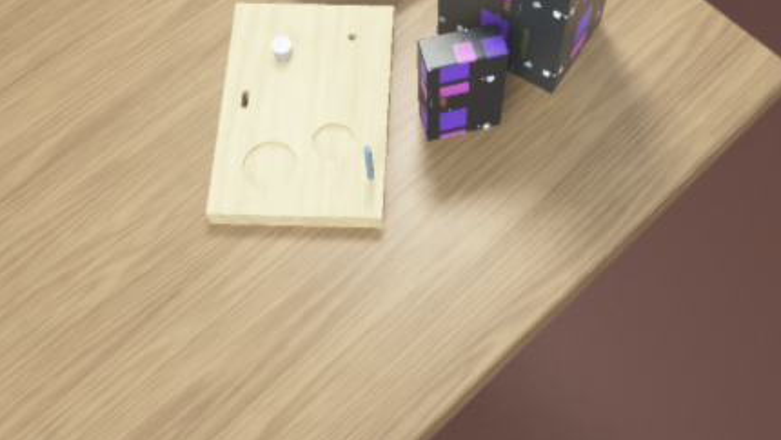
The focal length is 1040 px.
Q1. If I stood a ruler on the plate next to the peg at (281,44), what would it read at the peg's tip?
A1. about 1.1 cm

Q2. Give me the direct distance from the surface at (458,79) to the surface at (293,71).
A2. about 11.0 cm

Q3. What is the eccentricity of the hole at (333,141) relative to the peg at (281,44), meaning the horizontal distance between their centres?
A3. about 6.4 cm

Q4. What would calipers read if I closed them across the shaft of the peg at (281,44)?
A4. about 1.1 cm

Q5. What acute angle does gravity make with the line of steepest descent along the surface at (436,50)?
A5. about 90°

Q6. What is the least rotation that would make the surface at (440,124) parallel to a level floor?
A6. about 90°

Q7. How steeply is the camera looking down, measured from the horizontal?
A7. about 66°

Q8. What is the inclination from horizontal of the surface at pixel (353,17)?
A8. about 0°

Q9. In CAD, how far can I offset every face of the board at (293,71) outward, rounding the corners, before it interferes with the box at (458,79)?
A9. about 1.7 cm

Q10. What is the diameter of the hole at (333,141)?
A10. about 2.4 cm

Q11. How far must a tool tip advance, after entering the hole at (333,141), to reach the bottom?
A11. about 0.3 cm

